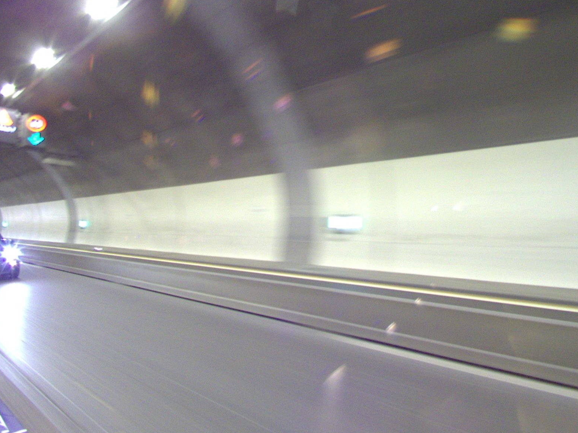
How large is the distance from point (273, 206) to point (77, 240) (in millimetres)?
17567

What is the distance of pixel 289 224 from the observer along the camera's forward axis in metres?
12.5

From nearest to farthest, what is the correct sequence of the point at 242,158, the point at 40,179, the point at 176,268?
1. the point at 176,268
2. the point at 242,158
3. the point at 40,179

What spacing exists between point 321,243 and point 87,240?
1805 centimetres

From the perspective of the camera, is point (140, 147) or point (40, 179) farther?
point (40, 179)

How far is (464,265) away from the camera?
8.81 meters

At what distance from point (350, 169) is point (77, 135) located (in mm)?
15096

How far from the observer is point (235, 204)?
1425cm

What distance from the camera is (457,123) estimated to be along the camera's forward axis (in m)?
8.60

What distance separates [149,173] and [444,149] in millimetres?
13391

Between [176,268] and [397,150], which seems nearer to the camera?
[397,150]

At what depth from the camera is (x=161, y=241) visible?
57.8 feet

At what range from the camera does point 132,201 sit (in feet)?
64.3

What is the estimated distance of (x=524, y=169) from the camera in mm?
8095

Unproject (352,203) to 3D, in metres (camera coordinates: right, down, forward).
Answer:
(1.85, -0.36, 10.94)

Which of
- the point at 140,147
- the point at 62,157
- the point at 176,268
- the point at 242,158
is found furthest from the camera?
the point at 62,157

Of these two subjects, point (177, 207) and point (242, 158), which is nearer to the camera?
point (242, 158)

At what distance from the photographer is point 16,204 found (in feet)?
109

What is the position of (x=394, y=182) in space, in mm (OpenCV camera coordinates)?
(2830, -875, 10010)

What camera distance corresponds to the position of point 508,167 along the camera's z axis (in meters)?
8.27

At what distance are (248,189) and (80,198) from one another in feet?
51.1

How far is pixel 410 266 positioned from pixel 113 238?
17.3 metres

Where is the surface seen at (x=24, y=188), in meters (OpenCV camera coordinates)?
(-21.28, -2.23, 29.57)
